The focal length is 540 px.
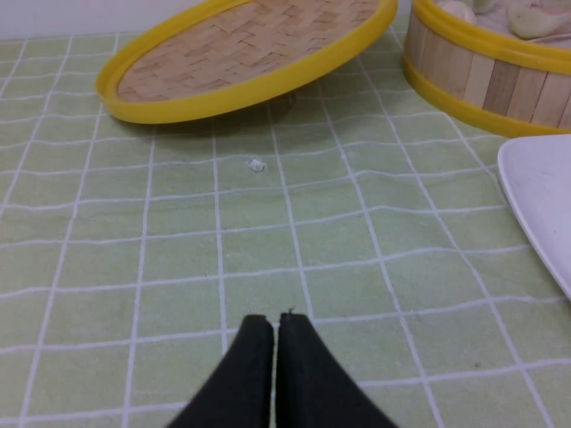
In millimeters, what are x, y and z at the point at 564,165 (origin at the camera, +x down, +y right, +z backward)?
(-33, 189, -376)

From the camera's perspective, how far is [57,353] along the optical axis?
0.274 metres

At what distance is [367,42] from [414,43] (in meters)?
0.107

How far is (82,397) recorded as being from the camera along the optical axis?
0.840ft

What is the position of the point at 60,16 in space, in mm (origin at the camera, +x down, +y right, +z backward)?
(-211, -241, -570)

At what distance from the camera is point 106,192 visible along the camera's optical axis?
374 mm

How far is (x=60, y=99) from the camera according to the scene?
18.70 inches

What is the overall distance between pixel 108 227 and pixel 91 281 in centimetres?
4.7

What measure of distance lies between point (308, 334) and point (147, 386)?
184 millimetres

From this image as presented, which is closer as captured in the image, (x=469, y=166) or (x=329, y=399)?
(x=329, y=399)

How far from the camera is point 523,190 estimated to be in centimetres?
35.3

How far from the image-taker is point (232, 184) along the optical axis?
0.380m

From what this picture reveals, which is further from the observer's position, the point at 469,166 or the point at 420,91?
the point at 420,91

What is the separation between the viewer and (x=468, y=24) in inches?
15.98

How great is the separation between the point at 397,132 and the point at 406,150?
25mm

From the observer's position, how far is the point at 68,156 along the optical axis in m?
0.409

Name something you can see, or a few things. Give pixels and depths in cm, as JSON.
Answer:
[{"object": "plate", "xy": [565, 197], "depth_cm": 35.8}]

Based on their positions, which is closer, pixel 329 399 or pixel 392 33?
pixel 329 399
